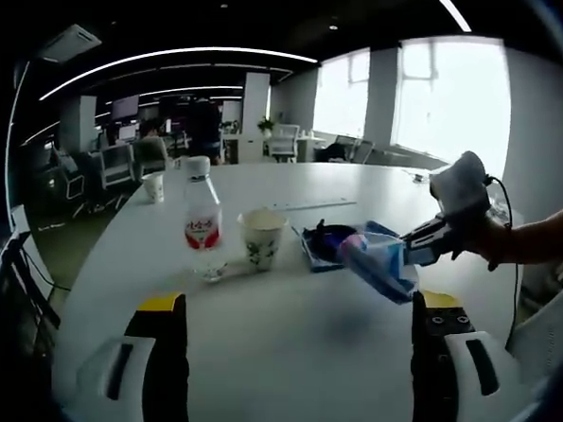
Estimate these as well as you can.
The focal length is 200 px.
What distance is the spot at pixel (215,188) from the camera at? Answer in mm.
658 millimetres

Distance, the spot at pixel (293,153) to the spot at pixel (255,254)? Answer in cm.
325.1 centimetres

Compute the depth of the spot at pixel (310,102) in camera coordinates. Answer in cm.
428.1 centimetres

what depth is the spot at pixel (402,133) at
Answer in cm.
231.6 centimetres

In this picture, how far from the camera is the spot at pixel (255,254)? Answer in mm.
293 millimetres

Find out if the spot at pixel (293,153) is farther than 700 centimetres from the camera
no

